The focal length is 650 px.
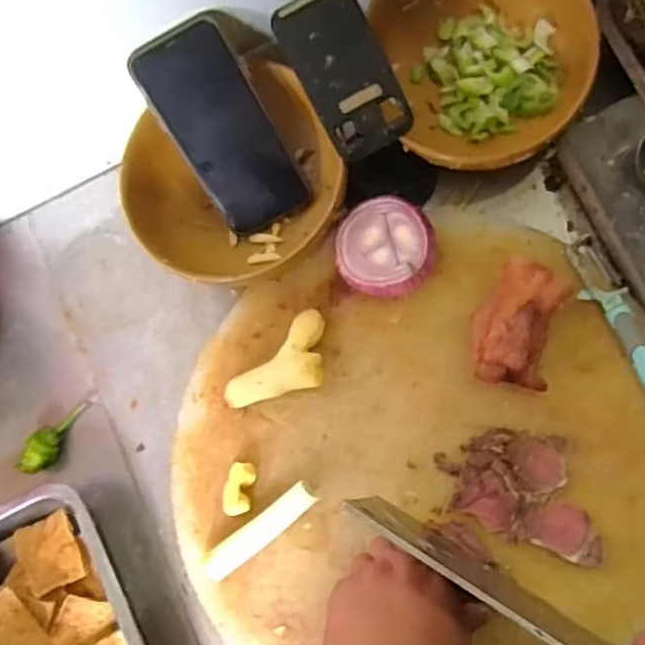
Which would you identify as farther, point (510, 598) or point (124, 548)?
point (124, 548)

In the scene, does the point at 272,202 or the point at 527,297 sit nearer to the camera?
the point at 527,297

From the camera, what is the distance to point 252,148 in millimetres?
573

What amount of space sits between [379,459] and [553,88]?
0.347 m

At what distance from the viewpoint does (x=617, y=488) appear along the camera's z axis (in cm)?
48.2

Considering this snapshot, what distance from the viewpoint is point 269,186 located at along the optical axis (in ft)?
1.917

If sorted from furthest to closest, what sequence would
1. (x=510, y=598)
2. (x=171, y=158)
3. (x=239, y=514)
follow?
1. (x=171, y=158)
2. (x=239, y=514)
3. (x=510, y=598)

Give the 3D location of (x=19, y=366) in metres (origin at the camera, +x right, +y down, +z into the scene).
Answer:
(-0.273, 0.045, 0.651)

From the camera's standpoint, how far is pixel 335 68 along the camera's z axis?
1.681 ft

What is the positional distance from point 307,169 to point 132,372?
240 millimetres

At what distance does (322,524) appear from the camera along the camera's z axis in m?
0.530

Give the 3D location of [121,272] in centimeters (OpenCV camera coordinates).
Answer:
(-17.6, -4.2, 63.2)

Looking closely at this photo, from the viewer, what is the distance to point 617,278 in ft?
1.704

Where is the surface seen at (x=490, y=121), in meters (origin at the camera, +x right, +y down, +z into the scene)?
(0.146, -0.169, 0.553)

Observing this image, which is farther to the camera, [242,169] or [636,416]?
[242,169]

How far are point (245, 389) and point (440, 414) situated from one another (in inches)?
6.35

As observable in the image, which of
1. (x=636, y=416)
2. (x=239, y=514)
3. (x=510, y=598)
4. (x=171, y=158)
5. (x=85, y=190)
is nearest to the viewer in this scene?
(x=510, y=598)

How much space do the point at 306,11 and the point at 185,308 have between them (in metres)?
0.267

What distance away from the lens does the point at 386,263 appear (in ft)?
1.724

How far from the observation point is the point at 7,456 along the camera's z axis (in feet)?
2.129

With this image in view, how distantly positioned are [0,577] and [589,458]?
1.663ft

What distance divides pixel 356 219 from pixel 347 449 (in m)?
0.190

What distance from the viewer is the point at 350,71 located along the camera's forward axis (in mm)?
514
